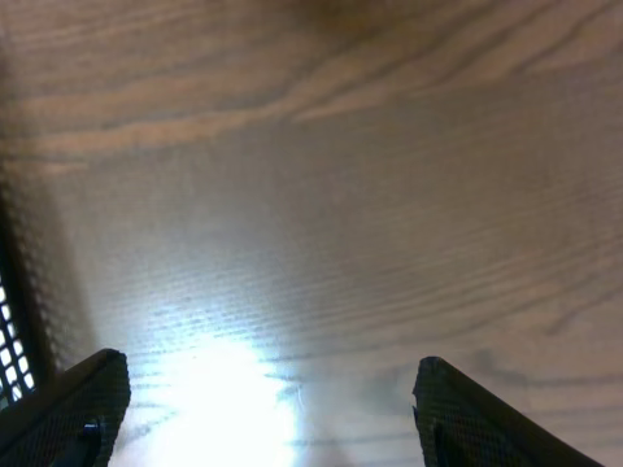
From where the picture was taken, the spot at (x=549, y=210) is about 29.8 cm away.
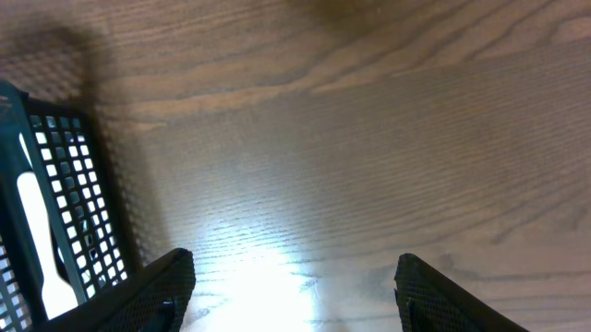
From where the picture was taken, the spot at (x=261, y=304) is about 30.5 cm away.
